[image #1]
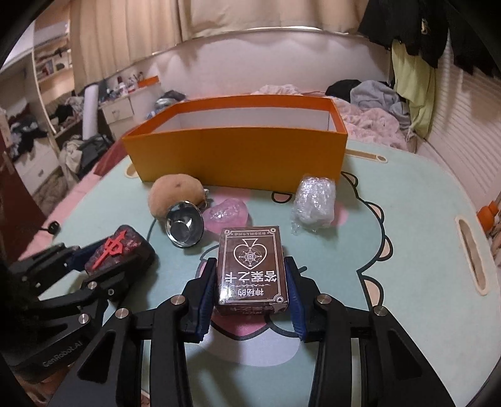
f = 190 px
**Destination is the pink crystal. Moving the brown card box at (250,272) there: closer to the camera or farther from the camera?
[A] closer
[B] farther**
B

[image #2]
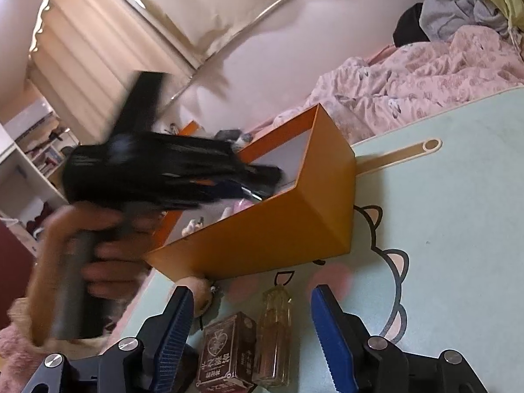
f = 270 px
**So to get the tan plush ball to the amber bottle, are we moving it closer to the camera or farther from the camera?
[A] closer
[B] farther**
A

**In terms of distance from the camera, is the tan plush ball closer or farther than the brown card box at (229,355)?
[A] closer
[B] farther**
B

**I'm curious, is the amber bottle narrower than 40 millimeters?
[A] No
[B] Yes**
B

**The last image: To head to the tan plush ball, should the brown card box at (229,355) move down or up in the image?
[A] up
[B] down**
A

